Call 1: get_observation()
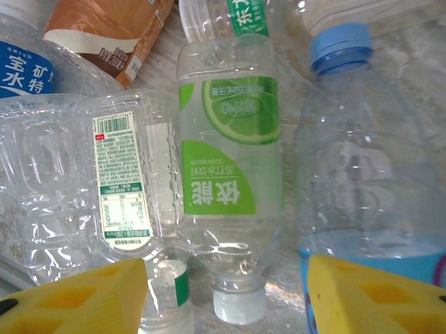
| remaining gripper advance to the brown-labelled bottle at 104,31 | 4.3 in |
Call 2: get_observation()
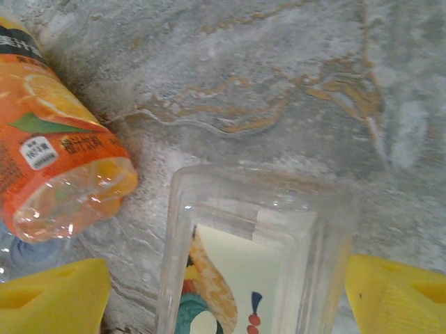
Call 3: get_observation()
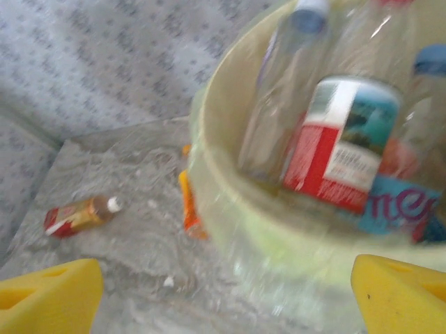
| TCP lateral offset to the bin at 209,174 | left 0.4 in |
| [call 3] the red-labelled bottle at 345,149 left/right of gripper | right |
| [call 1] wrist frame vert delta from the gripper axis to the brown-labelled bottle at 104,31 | up 3.0 in |
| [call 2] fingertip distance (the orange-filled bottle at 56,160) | 3.2 in |
